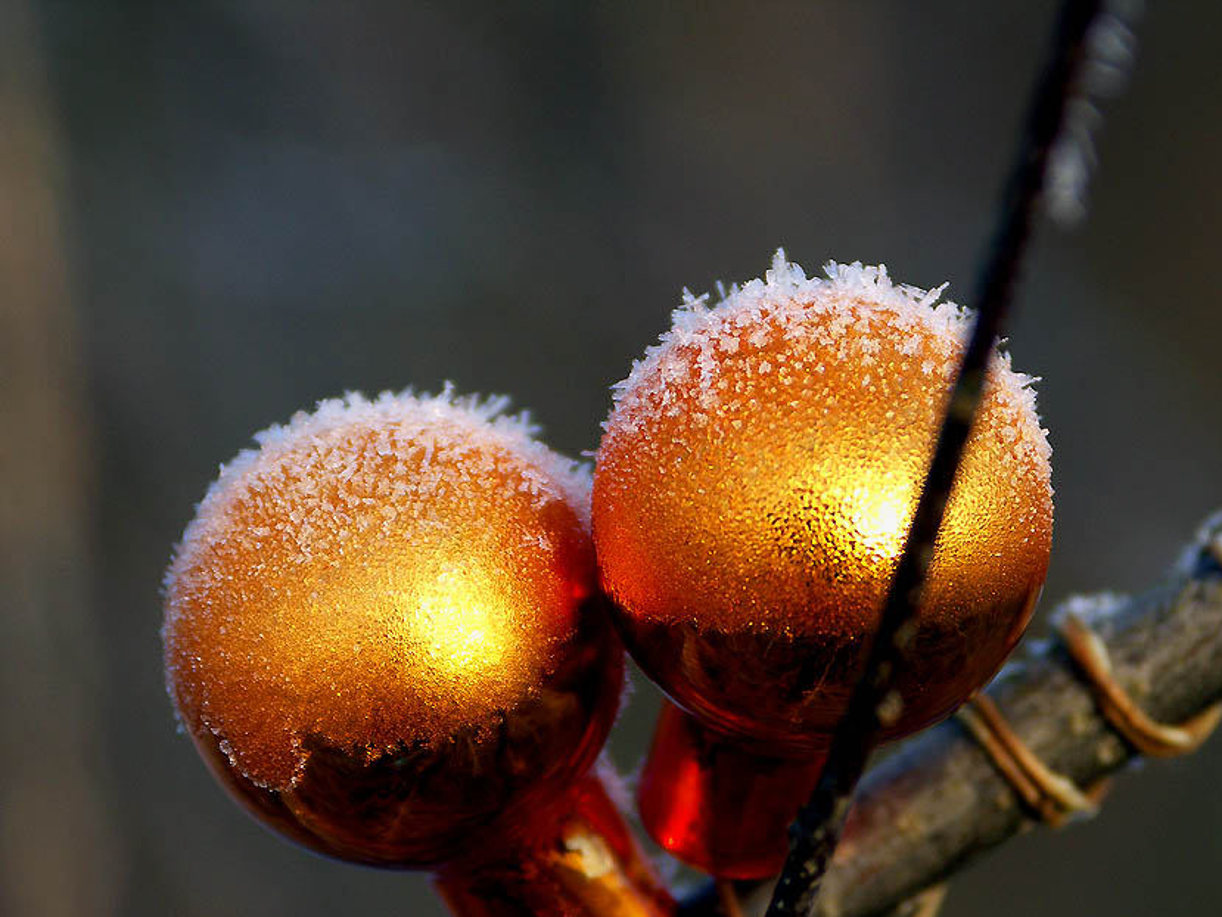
Quick one: depth of the sunlit amber sphere @ 814,501 (millimeters)? Use a full sentence. In this image, the depth of the sunlit amber sphere @ 814,501 is roughly 95mm.
How far away from the viewer does point 672,795 sit (millimeters)? Tell me briefly. From the lens, point 672,795 is about 117mm away.
Tell me the distance from the camera to point 230,698. Use millimeters. Tell me briefly. The range from the camera to point 230,698 is 103mm.
Find the depth of point 728,538. Use millimeters. Tell me briefly. The camera's distance to point 728,538 comes out to 96mm.
how far apart point 728,538 and the sunlit amber sphere @ 814,501
Use millimeters. Use a full sentence. Point 728,538 and the sunlit amber sphere @ 814,501 sit about 5mm from each other.
I'd like the distance from the camera to point 835,476. Use millimeters. Tell me briefly. From the lens, point 835,476 is about 95mm away.
Please give distance of point 672,795 from point 835,476. Use millimeters. Tell me briefly. The distance of point 672,795 from point 835,476 is about 30mm.
